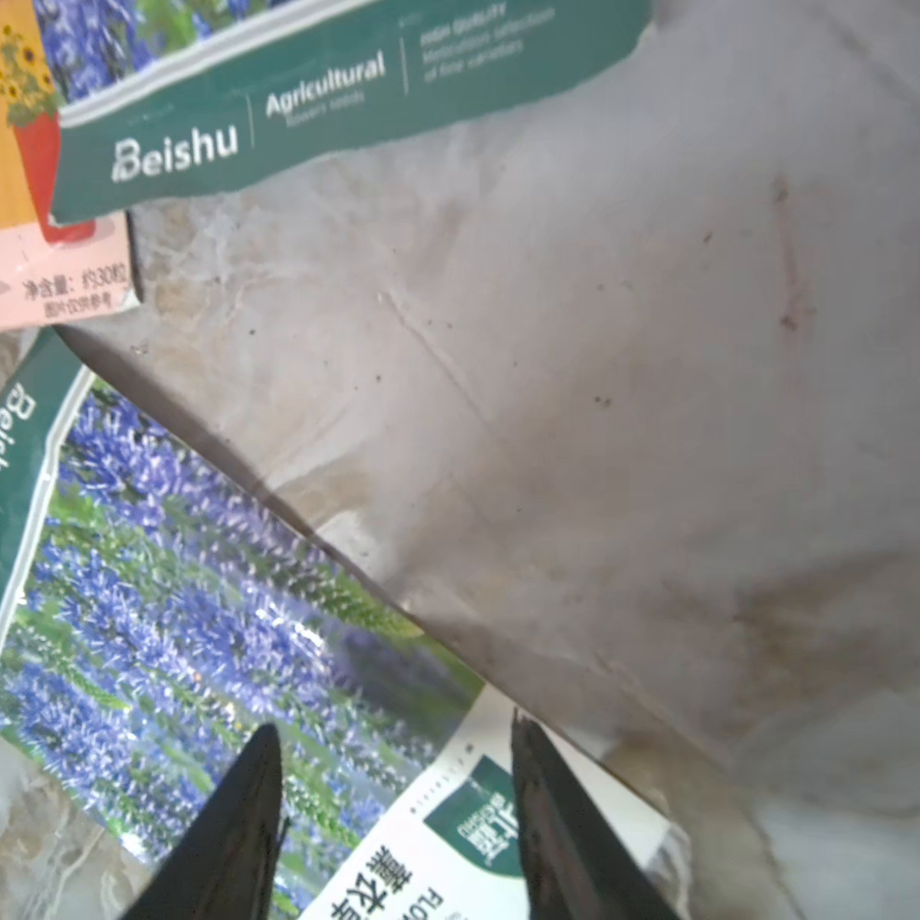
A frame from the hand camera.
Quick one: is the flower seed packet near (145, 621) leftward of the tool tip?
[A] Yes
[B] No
A
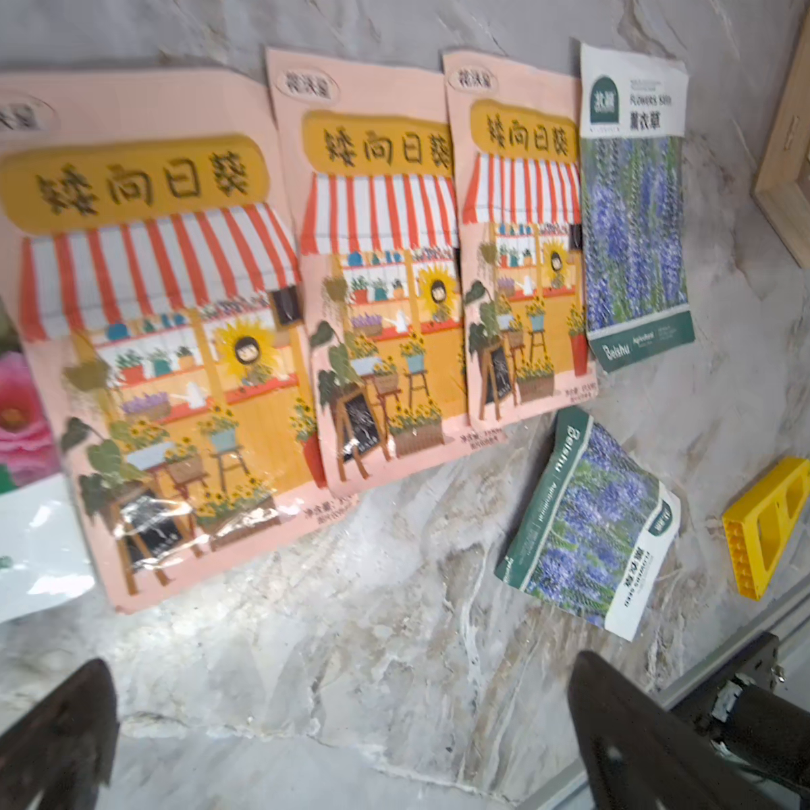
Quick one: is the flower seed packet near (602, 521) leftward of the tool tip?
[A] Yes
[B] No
B
